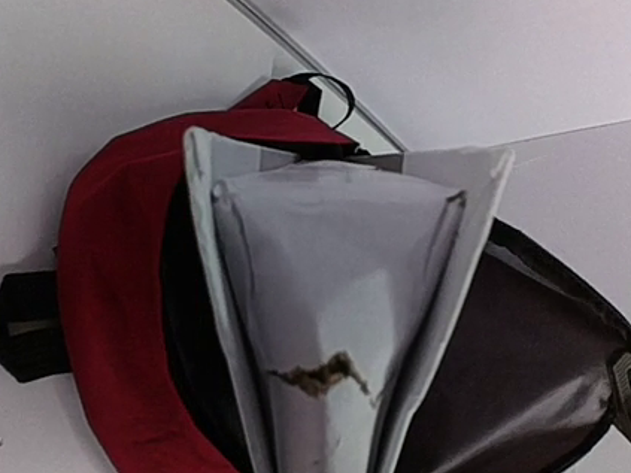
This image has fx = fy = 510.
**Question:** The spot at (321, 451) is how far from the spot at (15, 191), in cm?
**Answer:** 24.4cm

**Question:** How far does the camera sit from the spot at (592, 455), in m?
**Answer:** 0.720m

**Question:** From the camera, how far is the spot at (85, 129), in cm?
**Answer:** 28.6cm

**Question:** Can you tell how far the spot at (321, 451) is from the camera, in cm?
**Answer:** 6.1cm

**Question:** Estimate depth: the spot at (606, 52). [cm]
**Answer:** 60.3cm

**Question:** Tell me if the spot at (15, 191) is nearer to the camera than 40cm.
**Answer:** yes

